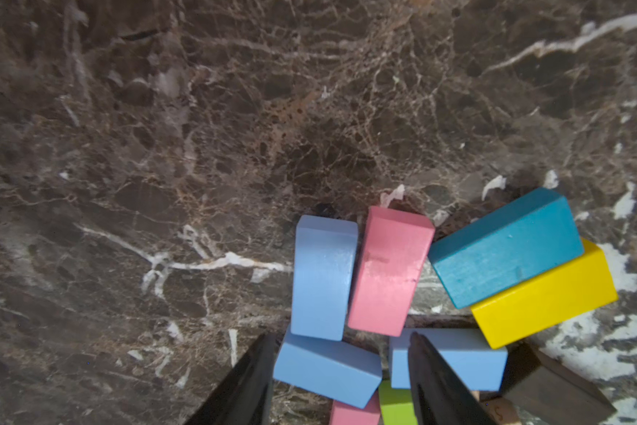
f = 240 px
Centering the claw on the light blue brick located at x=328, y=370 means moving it 0.8 centimeters to the left and 5.3 centimeters down.
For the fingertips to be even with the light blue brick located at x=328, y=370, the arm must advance 2.4 centimeters.
